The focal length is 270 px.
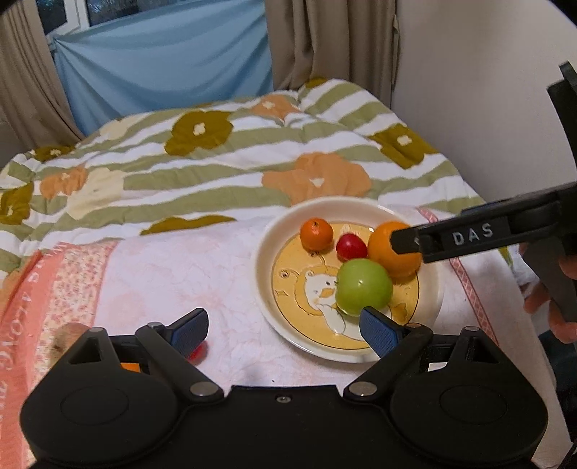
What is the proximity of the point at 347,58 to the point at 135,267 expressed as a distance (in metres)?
1.263

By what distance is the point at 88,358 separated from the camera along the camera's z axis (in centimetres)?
7.5

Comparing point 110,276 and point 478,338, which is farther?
point 110,276

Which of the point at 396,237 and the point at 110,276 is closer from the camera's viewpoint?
the point at 396,237

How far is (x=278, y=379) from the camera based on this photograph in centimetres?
22.9

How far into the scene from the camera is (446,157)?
3.136ft

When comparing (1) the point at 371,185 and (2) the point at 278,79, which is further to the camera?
(2) the point at 278,79

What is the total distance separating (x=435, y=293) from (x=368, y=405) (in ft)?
0.750

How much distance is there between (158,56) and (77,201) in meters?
0.894

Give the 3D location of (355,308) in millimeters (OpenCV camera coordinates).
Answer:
(65, 53, 235)

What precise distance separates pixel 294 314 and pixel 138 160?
84.4 cm

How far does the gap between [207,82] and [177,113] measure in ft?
1.472

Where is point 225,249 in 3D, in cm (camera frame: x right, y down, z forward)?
(-7.2, -0.2, 32.8)

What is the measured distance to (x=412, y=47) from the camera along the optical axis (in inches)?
34.55

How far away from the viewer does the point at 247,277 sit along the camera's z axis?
30.1cm

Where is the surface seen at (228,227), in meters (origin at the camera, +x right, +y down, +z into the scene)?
(-0.076, -0.032, 0.363)

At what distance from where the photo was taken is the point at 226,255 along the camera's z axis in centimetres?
32.1

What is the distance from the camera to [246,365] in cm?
23.9

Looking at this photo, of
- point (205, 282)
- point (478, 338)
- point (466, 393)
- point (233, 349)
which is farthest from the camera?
point (205, 282)

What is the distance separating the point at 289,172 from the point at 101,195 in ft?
1.976

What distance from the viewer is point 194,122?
862 millimetres

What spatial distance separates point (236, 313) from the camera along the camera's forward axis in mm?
274

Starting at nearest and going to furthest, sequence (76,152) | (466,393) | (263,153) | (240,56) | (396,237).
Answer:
(466,393), (396,237), (263,153), (76,152), (240,56)
